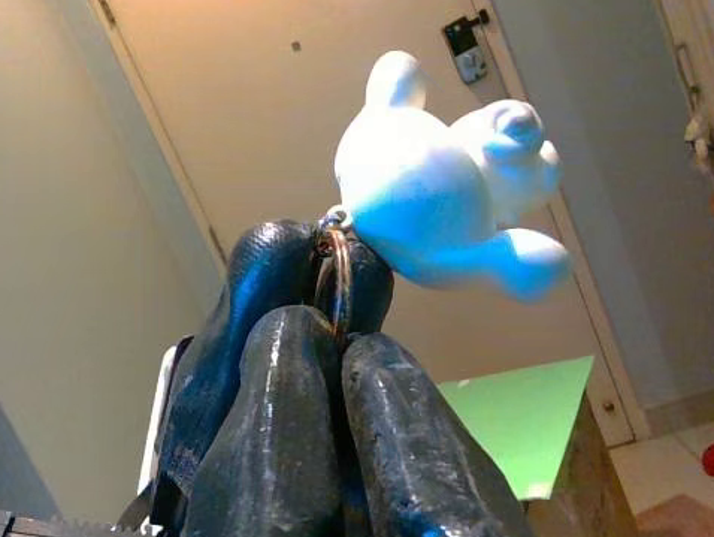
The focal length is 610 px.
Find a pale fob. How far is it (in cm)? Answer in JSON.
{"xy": [429, 189], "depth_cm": 11.6}
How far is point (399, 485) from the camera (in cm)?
6.1
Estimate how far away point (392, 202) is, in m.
0.118
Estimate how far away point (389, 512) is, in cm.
6.1
